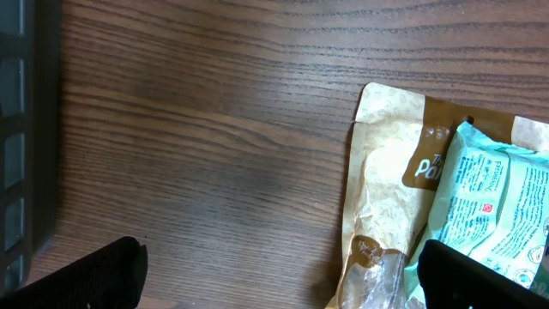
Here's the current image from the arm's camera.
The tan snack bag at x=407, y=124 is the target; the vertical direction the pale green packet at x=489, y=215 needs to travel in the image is up.
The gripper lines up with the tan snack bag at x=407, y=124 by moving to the right.
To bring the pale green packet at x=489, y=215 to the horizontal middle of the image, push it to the left.
